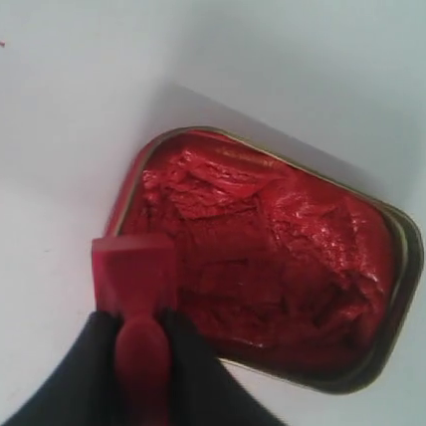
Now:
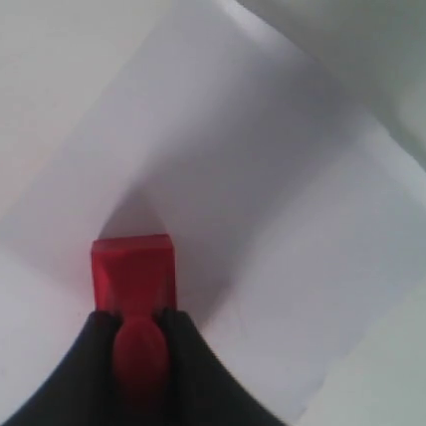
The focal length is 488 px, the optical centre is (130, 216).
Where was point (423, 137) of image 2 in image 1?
out of view
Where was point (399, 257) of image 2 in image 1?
out of view
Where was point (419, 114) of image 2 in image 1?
out of view
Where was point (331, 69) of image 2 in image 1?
out of view
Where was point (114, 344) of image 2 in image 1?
on the gripper
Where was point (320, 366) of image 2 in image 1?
out of view
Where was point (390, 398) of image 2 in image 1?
out of view
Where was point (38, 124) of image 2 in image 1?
out of view
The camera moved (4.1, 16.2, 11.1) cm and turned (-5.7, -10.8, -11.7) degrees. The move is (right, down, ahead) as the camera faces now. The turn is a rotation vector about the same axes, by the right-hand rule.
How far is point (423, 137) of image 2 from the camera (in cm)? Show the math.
Match in image 1: out of view, so can't triangulate
Depth by eye ≈ 12.5 cm
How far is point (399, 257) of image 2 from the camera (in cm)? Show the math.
Match in image 1: out of view, so can't triangulate
Depth by eye ≈ 13.1 cm
